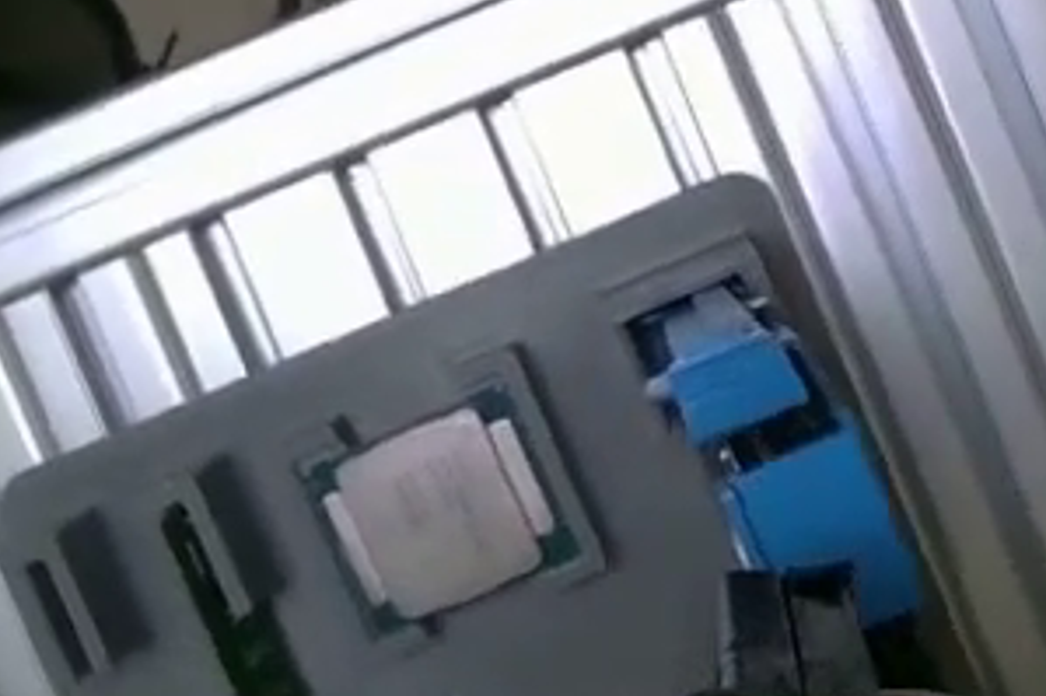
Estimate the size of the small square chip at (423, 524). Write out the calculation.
Actual size ~ 5.1 cm
Endpoints: (343, 559), (539, 475)
Apparent size = sqrt((539 - 343)**2 + (559 - 475)**2) = 213 px
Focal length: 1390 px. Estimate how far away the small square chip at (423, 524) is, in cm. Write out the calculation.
Depth = focal length * actual size / apparent size = 1390 * 5.1 / 213 = 33.3 cm
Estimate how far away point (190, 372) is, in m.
0.35
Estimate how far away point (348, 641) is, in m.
0.33
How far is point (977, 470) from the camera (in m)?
0.34
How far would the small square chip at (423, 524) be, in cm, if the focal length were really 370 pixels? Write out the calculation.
Depth = focal length * actual size / apparent size = 370 * 5.1 / 213 = 8.9 cm
